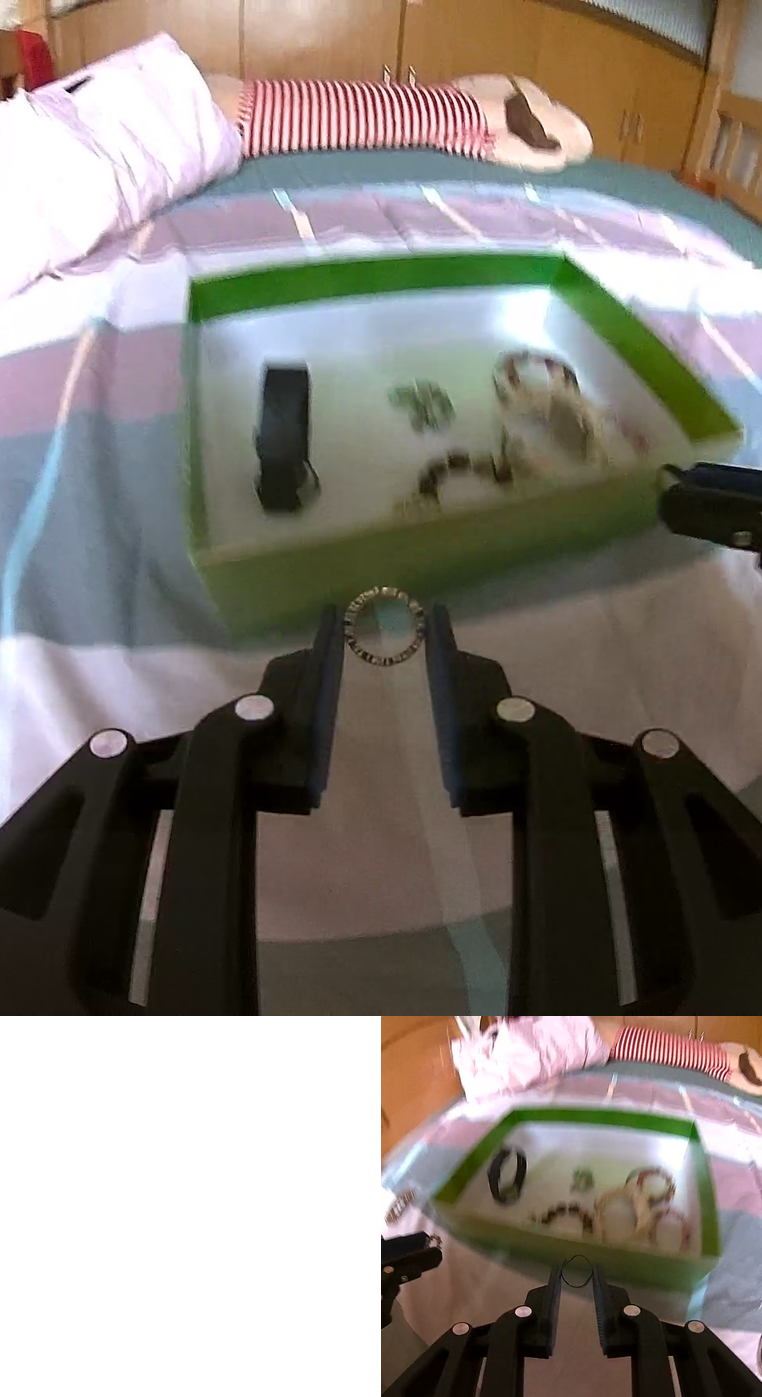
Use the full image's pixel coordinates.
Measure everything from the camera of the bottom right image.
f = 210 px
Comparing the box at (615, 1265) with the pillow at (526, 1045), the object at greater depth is the pillow.
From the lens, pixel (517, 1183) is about 282 millimetres away.
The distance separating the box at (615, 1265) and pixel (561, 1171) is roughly 176 millimetres.
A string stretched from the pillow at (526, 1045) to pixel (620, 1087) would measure 320 millimetres.
